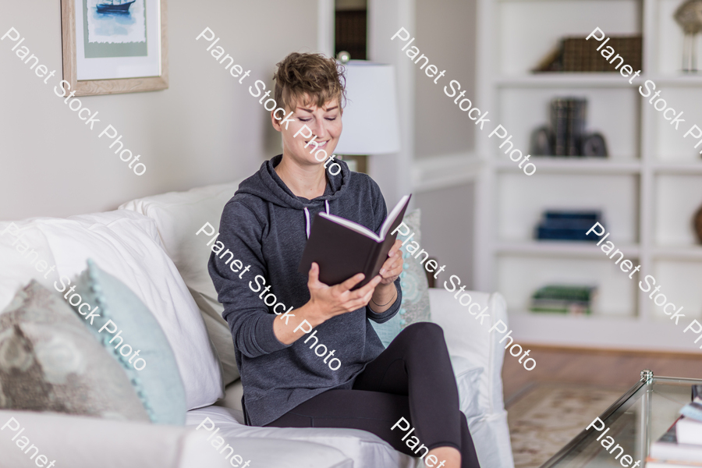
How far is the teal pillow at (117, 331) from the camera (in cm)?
367.0
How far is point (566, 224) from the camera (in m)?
7.108
